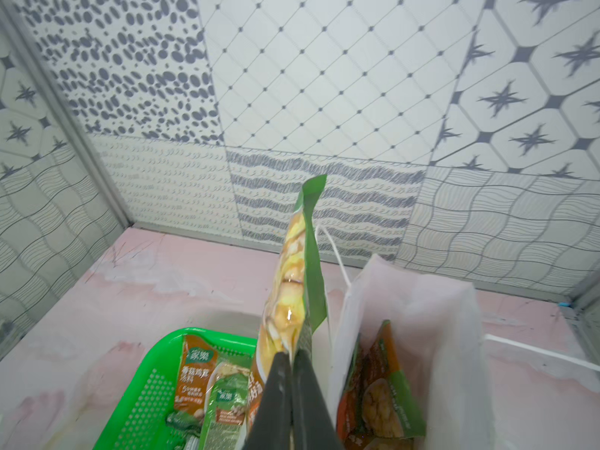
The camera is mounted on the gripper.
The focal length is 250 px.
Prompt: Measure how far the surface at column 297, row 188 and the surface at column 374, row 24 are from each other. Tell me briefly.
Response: 12.0 in

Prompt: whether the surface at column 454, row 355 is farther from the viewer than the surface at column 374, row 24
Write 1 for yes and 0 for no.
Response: 0

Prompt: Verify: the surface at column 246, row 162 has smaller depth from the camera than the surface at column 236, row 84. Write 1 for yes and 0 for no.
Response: 0

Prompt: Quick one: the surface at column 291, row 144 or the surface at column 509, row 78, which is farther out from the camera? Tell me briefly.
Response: The surface at column 291, row 144, I'd say.

